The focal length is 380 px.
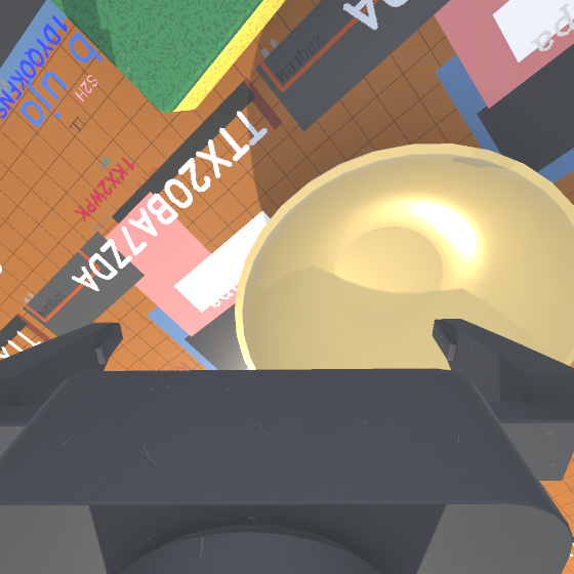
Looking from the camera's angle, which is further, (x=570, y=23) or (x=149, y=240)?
(x=149, y=240)

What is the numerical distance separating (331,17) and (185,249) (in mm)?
118

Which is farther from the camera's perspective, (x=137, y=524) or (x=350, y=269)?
(x=350, y=269)

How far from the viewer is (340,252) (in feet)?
0.606

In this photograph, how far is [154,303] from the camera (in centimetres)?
21.0

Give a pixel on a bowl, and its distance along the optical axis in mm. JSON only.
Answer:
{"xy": [409, 262], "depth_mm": 185}

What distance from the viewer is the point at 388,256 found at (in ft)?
0.604

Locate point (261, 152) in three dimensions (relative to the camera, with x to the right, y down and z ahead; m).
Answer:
(-0.011, -0.060, 0.171)

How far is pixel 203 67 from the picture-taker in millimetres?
127

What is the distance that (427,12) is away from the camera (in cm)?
14.4

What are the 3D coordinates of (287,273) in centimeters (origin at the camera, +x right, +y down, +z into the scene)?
(0.0, -0.6, 17.9)

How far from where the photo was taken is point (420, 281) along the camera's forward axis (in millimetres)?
189

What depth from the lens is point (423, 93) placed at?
15.6 centimetres

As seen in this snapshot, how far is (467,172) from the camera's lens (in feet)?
0.467

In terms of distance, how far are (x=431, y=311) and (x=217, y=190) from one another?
0.397 ft

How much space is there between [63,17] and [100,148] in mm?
49

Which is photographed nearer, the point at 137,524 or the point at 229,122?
the point at 137,524
